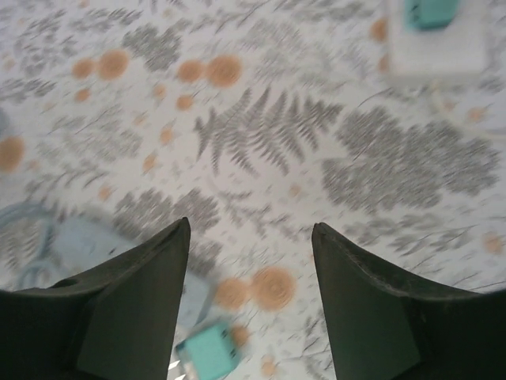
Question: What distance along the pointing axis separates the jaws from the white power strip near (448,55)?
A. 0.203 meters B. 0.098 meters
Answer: A

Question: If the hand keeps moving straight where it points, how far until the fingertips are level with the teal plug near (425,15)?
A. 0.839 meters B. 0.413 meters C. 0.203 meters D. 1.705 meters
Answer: C

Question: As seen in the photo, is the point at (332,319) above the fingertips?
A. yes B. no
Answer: B

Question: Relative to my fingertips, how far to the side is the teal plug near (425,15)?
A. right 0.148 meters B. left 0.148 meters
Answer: A

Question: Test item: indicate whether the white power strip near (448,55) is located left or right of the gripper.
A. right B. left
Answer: A

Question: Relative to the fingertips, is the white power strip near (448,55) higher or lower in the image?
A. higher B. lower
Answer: A

